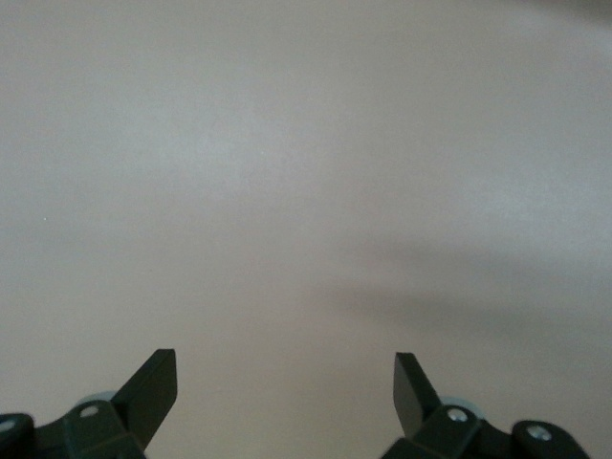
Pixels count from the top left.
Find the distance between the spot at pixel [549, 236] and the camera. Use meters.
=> 0.583 m.
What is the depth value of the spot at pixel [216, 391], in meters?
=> 0.628 m.
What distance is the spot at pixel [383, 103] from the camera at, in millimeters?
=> 575 mm.
